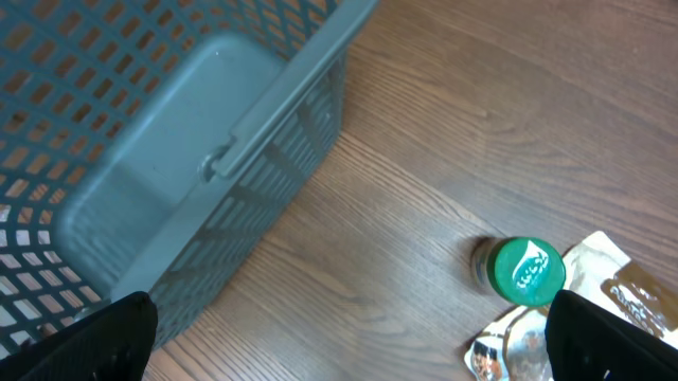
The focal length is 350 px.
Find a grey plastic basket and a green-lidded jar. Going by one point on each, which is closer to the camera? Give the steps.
Grey plastic basket: at (171, 101), depth ≈ 44.4 cm
Green-lidded jar: at (516, 264), depth ≈ 32.3 cm
Comparison: 32.3 < 44.4
Closer: green-lidded jar
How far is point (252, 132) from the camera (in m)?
0.186
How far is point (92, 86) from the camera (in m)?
0.365
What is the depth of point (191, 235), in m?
0.179
